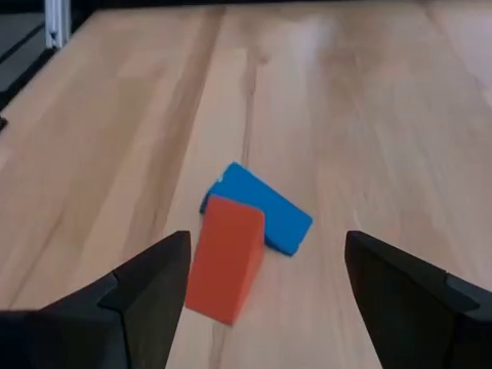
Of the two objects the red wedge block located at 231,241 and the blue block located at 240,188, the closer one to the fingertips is the red wedge block.
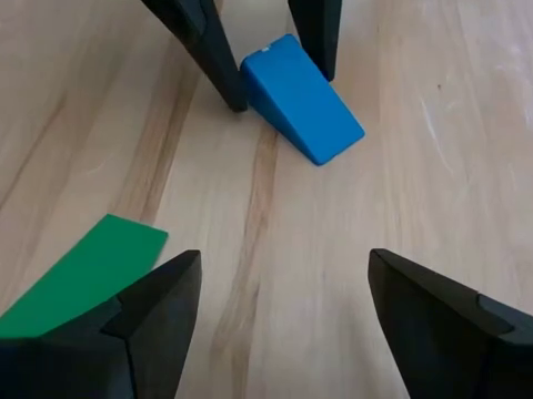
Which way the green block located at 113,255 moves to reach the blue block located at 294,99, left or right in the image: right.
